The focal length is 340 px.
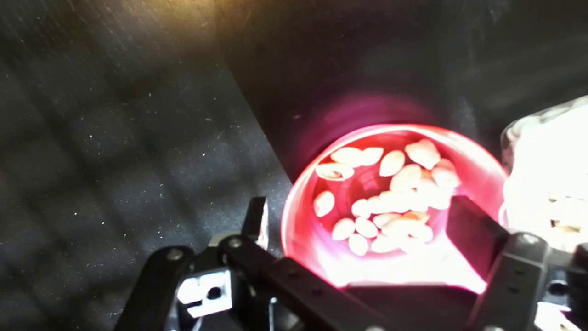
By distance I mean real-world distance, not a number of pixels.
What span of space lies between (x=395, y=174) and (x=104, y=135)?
7.26 inches

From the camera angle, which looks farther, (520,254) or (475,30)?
(475,30)

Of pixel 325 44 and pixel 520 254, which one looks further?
pixel 325 44

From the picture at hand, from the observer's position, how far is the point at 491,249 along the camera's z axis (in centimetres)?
12.7

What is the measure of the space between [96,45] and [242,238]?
0.508ft

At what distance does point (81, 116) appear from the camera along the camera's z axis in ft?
0.691

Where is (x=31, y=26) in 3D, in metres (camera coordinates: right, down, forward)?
(-0.150, -0.080, 0.192)

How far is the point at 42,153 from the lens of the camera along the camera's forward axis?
22.2 centimetres

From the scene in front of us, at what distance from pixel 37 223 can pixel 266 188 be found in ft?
0.556

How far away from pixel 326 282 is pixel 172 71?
160 mm

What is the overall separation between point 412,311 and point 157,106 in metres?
0.181

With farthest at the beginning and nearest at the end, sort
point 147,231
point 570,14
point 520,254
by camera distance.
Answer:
point 147,231
point 570,14
point 520,254

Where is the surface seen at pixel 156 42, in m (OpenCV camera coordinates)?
(-0.079, -0.071, 0.191)

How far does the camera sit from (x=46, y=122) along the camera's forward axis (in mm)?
213

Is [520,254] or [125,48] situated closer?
[520,254]

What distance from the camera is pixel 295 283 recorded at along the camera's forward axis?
87 millimetres

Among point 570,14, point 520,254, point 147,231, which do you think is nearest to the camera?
point 520,254

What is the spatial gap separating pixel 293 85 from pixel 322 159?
47 millimetres

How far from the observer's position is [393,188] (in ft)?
0.681

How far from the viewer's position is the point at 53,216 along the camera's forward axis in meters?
0.240

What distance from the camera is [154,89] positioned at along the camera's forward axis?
0.660 ft

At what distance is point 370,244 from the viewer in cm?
22.4

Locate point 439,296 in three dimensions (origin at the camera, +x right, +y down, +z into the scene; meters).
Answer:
(0.039, 0.035, 0.091)
